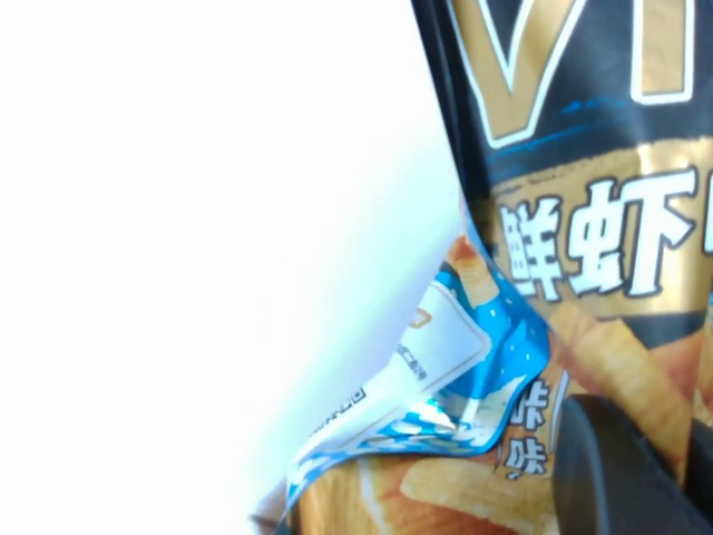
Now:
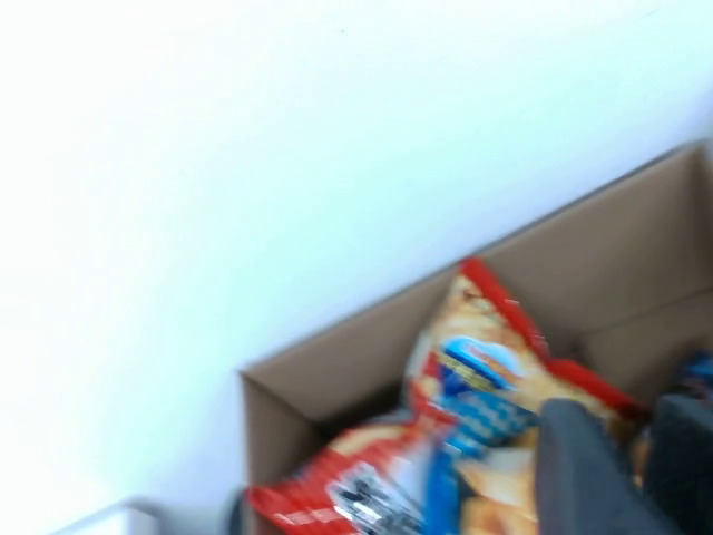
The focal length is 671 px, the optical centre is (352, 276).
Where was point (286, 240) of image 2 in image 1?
[265, 361]
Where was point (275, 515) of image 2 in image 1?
out of view
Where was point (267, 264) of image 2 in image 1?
[254, 394]
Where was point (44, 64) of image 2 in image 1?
out of view
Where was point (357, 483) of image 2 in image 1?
out of view
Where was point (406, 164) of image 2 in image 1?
[366, 237]
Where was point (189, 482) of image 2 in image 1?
out of view
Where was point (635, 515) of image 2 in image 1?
on the gripper
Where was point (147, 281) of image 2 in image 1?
[125, 460]
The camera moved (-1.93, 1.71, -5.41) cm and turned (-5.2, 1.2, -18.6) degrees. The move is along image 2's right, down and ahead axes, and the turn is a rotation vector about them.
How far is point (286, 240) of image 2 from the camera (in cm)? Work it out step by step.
In image 1: (265, 361)
Lens distortion: small
With the camera's turn undone = (265, 361) rotated by (5.2, -1.2, 18.6) degrees = (239, 267)
Shift in x = 239 - 286 = -47 px
Pixels from centre = 239 - 352 = -113 px
Depth = (focal length * move right - pixels from centre * move ahead) / shift = (671 * (-1.93) - (-113) * (-5.41)) / (-47) = (-1295.03 - 611.33) / (-47) = -1906.36 / (-47) = 40.6 cm
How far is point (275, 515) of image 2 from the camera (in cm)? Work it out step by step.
In image 1: out of view, so can't triangulate
Depth by eye: about 39.0 cm
